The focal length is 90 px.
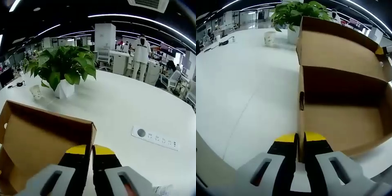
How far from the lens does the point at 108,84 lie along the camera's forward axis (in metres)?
0.641

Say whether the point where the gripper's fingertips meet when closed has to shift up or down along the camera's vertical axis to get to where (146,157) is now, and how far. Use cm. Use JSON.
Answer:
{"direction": "down", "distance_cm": 14.6}

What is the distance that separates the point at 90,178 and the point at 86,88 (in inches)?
20.43

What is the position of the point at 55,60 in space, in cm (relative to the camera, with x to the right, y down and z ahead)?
(-18.2, -17.1, 32.0)

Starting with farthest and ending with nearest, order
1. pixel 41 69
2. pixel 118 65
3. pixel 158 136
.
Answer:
pixel 118 65
pixel 41 69
pixel 158 136

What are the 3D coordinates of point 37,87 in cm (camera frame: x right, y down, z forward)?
(-37.4, -7.6, 43.9)

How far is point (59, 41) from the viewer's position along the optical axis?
186.72 inches

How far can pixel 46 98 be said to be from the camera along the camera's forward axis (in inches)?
18.51

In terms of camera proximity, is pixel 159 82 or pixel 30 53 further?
pixel 30 53

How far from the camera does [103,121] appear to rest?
0.363m

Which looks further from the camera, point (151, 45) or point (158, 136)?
point (151, 45)

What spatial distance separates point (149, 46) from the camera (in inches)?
69.55

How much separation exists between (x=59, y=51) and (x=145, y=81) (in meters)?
2.983

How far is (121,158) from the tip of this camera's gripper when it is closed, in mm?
194

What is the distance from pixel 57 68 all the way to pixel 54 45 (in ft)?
21.474

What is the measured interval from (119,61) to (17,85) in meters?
2.842

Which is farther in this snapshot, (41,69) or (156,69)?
(156,69)

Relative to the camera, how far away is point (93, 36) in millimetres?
4431

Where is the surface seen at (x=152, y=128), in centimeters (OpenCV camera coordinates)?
(26.1, 13.8, 33.2)

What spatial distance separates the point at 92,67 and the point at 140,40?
91.24 inches

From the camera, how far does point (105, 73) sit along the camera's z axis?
2.785 ft

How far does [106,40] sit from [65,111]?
508.1 cm

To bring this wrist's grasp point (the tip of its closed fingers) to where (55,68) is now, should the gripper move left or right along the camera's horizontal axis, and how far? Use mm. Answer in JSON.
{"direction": "left", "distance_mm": 181}

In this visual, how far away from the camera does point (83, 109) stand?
419 millimetres

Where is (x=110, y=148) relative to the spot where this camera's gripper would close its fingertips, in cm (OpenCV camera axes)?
(4.8, 11.0, 14.1)

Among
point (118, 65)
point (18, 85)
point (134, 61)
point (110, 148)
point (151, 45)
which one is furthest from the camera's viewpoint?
point (151, 45)

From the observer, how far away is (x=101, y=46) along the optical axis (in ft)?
14.279
